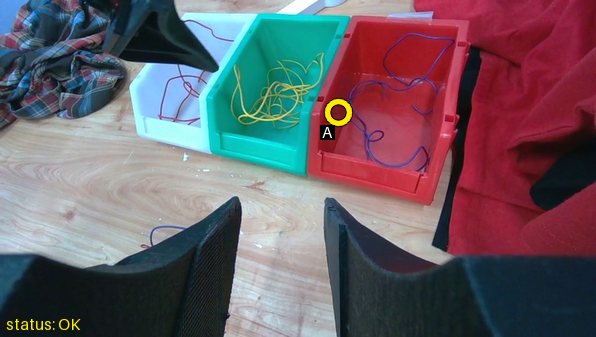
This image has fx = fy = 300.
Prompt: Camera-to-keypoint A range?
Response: The camera is 328 millimeters from keypoint A.

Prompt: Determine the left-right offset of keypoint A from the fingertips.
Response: My estimate is 52 millimeters right.

